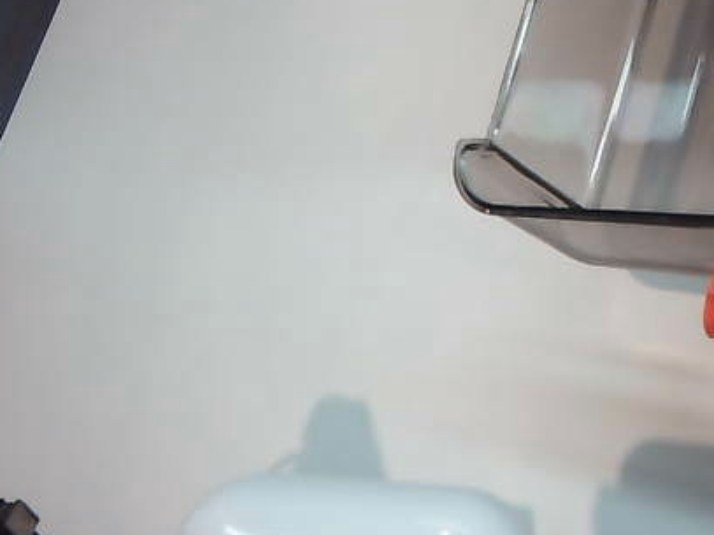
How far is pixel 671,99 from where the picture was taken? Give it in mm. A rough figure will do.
Approximately 259 mm.
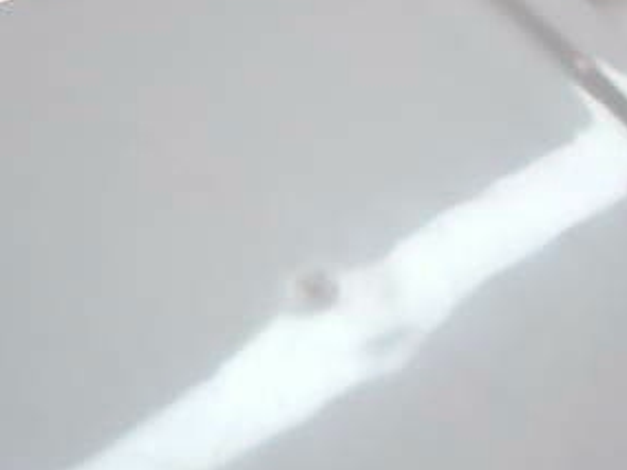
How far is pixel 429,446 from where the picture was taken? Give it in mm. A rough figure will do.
Approximately 110 mm.
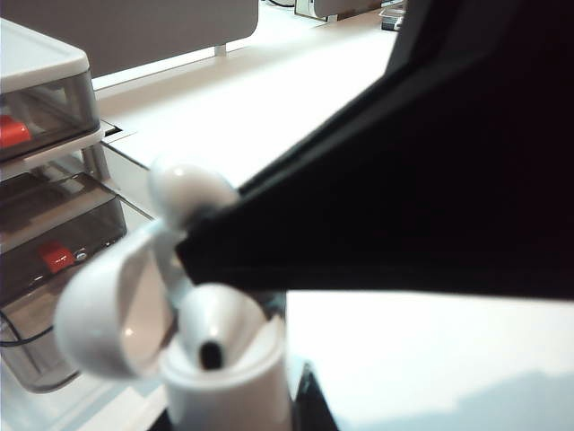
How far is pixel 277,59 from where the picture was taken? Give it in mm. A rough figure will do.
Approximately 778 mm.
